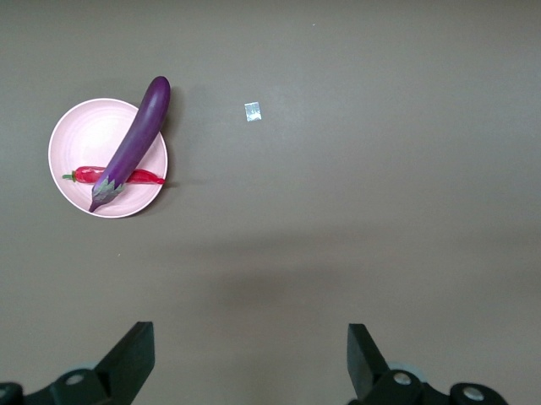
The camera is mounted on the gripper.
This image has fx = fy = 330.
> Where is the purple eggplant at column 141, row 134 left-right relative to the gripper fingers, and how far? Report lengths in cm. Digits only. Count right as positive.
-19.3
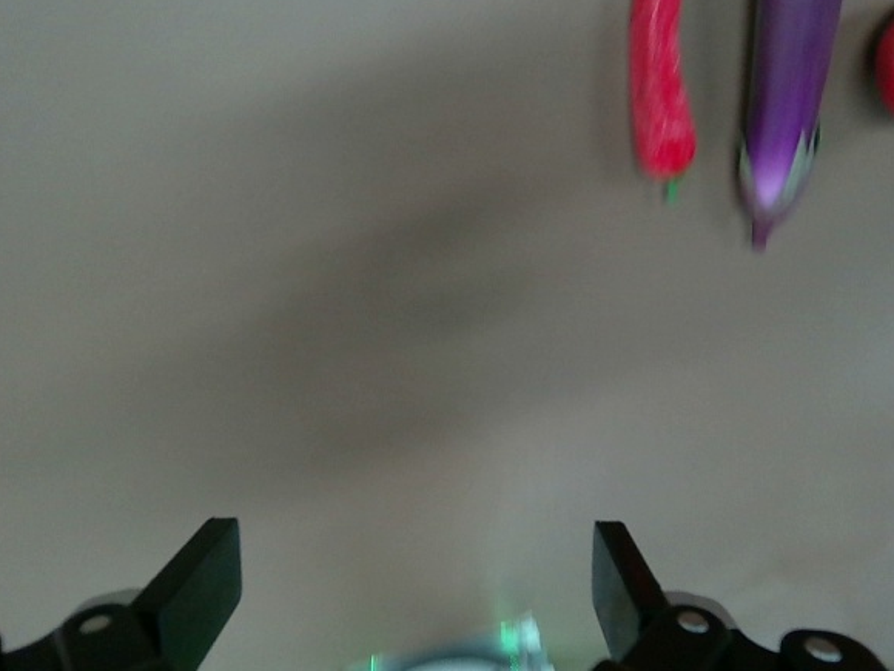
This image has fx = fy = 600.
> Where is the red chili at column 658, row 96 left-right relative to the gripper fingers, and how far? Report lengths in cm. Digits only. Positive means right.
11.9
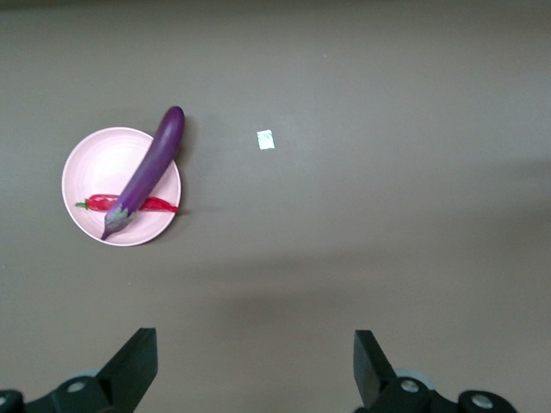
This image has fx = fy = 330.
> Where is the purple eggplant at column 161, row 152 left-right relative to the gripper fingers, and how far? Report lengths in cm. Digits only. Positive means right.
-17.2
